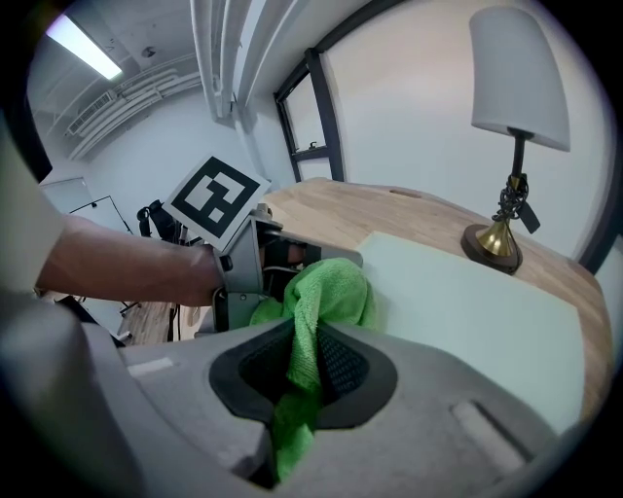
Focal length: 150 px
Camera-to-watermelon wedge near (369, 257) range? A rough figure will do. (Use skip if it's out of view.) skip
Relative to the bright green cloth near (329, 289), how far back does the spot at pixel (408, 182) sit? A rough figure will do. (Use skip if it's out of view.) 0.64 m
